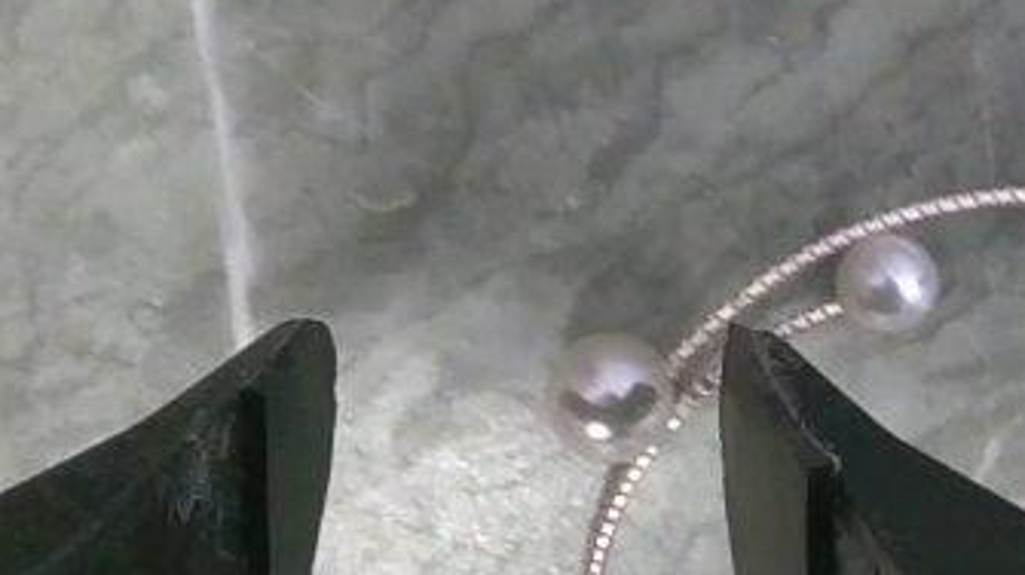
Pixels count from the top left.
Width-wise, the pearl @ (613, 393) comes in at 1.6 cm.
